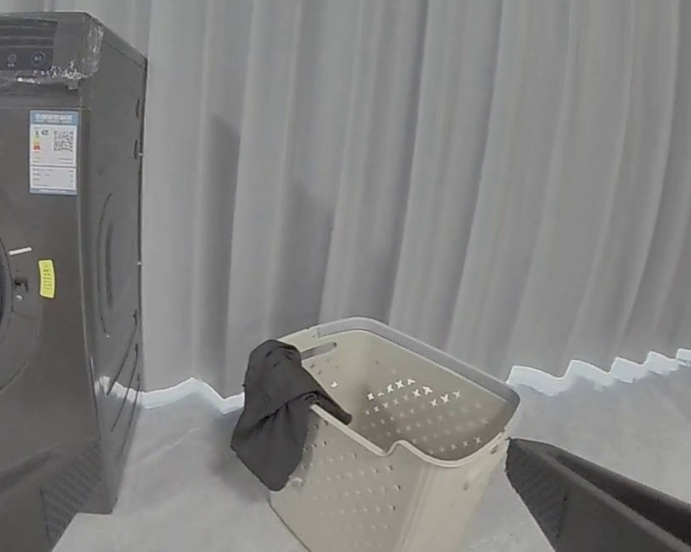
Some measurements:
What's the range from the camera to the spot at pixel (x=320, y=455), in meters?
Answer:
0.65 m
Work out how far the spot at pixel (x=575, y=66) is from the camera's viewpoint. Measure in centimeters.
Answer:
104 cm
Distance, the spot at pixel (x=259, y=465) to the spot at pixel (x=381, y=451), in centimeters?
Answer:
22 cm
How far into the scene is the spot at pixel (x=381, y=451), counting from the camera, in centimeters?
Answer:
56 cm
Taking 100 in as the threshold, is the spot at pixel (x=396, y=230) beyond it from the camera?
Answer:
no
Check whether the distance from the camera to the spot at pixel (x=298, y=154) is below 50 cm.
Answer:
no
